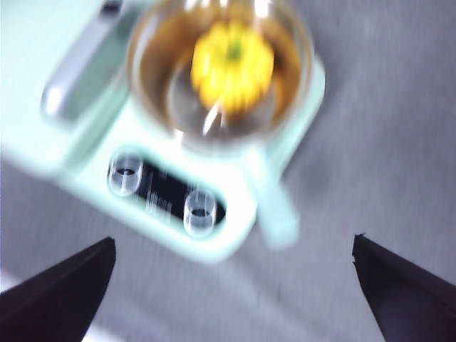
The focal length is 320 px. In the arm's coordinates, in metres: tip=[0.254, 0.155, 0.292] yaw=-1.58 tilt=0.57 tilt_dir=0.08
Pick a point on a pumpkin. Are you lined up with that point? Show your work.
Pumpkin: pixel (233, 65)
Going straight down, the gripper lands at: (244, 239)
Error right in the picture ~ -0.009 m
Error up in the picture ~ 0.157 m
Picture right, in the arm's axes = (cos(yaw), sin(yaw)) = (cos(-1.58), sin(-1.58)) = (-0.009, -1.000)
Picture up, in the arm's axes = (-sin(yaw), cos(yaw)) = (1.000, -0.009)
Move = error right * picture right + error up * picture up = -0.009 * (-0.009, -1.000) + 0.157 * (1.000, -0.009) = (0.157, 0.008) m
Goal = tip + move = (0.254, 0.155) + (0.157, 0.008) = (0.411, 0.163) m
Distance to move = sqrt(0.157**2 + 0.008**2) = 0.157 m
Lined up (within 0.02 m)? 0.157 >= 0.02, so no
